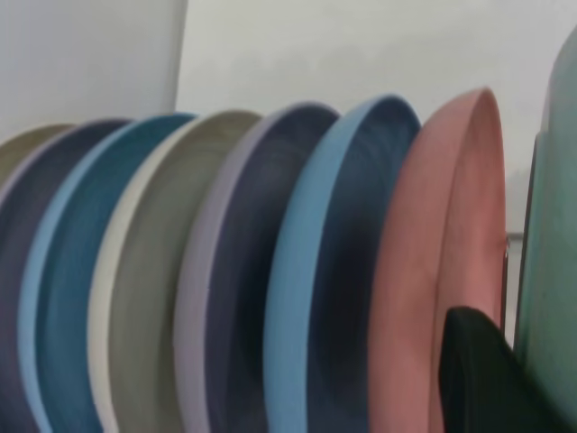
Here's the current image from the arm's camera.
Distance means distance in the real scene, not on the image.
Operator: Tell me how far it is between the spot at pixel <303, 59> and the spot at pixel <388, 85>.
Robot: approximately 2.7 inches
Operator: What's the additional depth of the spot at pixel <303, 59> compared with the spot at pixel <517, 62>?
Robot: approximately 2.2 inches
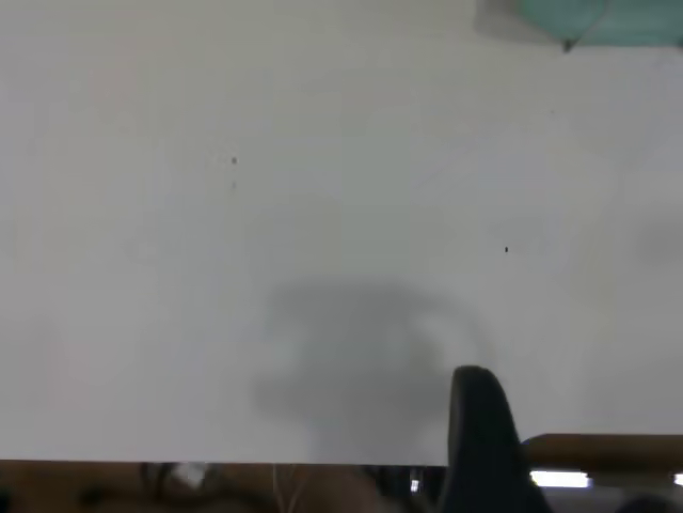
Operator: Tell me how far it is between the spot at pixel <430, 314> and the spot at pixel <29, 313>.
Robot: approximately 12.2 inches
